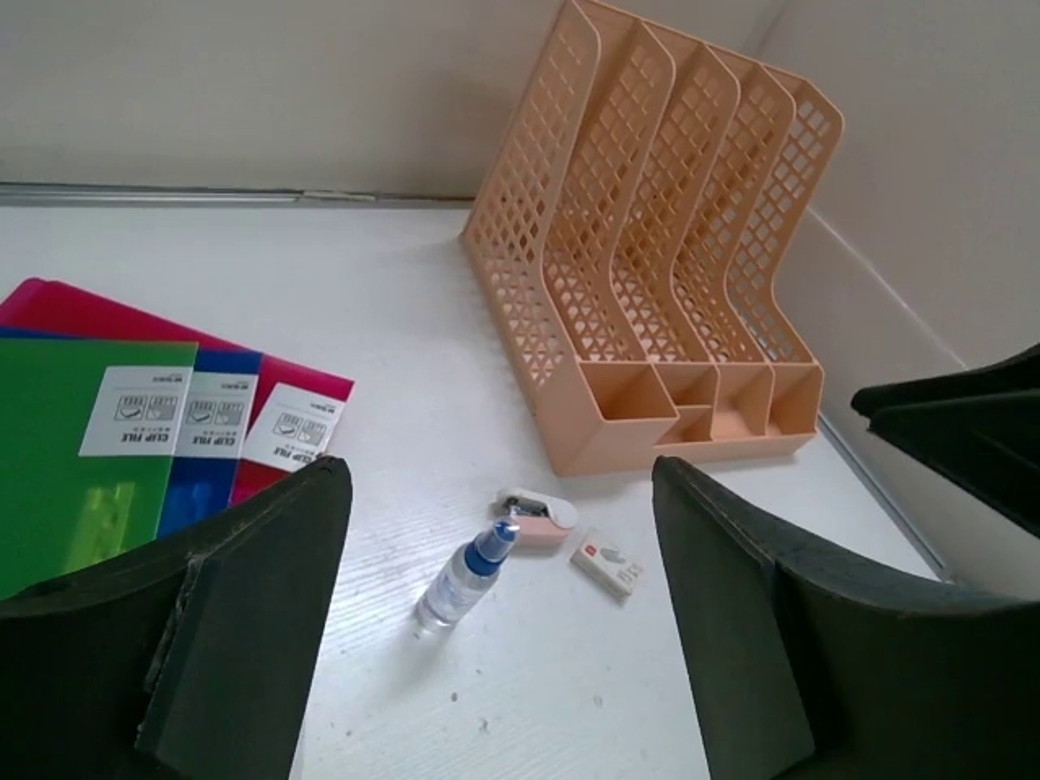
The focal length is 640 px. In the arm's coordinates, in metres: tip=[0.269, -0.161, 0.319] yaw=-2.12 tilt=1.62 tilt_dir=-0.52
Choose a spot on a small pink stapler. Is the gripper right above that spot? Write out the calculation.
Small pink stapler: pixel (546, 519)
Going straight down, the gripper lands at: (309, 765)
Error right in the image: about 0.141 m
Error up in the image: about 0.181 m
Image right, in the arm's axes = (cos(yaw), sin(yaw)) = (cos(-2.12), sin(-2.12)) = (-0.522, -0.853)
Image up, in the arm's axes = (-sin(yaw), cos(yaw)) = (0.853, -0.522)
Move = error right * image right + error up * image up = 0.141 * (-0.522, -0.853) + 0.181 * (0.853, -0.522) = (0.081, -0.215) m
Target = tip + move = (0.269, -0.161) + (0.081, -0.215) = (0.350, -0.376) m
Length of the move = sqrt(0.081^2 + (-0.215)^2) = 0.230 m
Lined up (within 0.02 m)? 0.230 >= 0.02, so no
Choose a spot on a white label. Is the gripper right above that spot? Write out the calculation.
White label: pixel (138, 405)
Going straight down, the gripper lands at: (309, 765)
Error right in the image: about -0.155 m
Error up in the image: about 0.178 m
Image right, in the arm's axes = (cos(yaw), sin(yaw)) = (cos(-2.12), sin(-2.12)) = (-0.522, -0.853)
Image up, in the arm's axes = (-sin(yaw), cos(yaw)) = (0.853, -0.522)
Move = error right * image right + error up * image up = -0.155 * (-0.522, -0.853) + 0.178 * (0.853, -0.522) = (0.233, 0.039) m
Target = tip + move = (0.269, -0.161) + (0.233, 0.039) = (0.502, -0.122) m
Length of the move = sqrt(0.233^2 + 0.039^2) = 0.236 m
Lined up (within 0.02 m)? 0.236 >= 0.02, so no
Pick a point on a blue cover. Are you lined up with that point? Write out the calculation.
Blue cover: pixel (200, 486)
Going straight down, the gripper lands at: (309, 765)
Error right in the image: about -0.104 m
Error up in the image: about 0.137 m
Image right, in the arm's axes = (cos(yaw), sin(yaw)) = (cos(-2.12), sin(-2.12)) = (-0.522, -0.853)
Image up, in the arm's axes = (-sin(yaw), cos(yaw)) = (0.853, -0.522)
Move = error right * image right + error up * image up = -0.104 * (-0.522, -0.853) + 0.137 * (0.853, -0.522) = (0.171, 0.017) m
Target = tip + move = (0.269, -0.161) + (0.171, 0.017) = (0.440, -0.144) m
Length of the move = sqrt(0.171^2 + 0.017^2) = 0.172 m
Lined up (within 0.02 m)? 0.172 >= 0.02, so no
